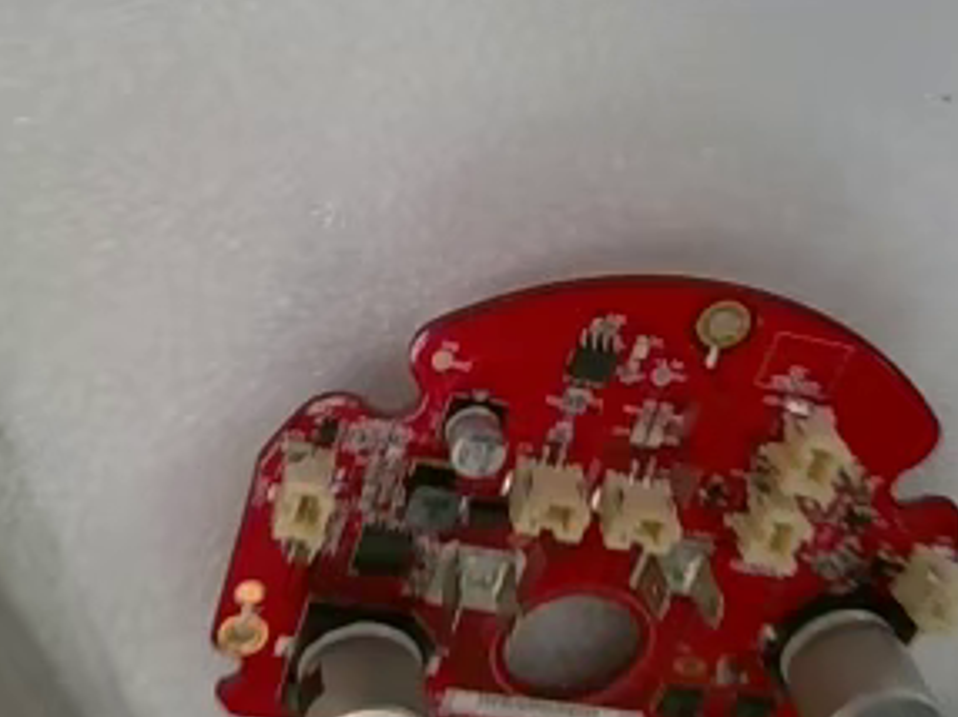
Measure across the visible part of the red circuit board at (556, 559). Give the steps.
Actual size ~ 8.6 cm
Edge pixels: (218, 645), (909, 470)
Apparent size = sqrt((909 - 218)**2 + (645 - 470)**2) = 713 px
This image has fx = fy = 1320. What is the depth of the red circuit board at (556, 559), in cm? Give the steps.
Distance = focal length * actual size / apparent size = 1320 * 8.6 / 713 = 15.9 cm
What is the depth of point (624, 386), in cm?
14.8
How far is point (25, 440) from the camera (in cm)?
15.9
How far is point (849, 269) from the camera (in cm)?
16.1
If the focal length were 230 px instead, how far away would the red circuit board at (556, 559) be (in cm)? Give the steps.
Distance = focal length * actual size / apparent size = 230 * 8.6 / 713 = 2.8 cm
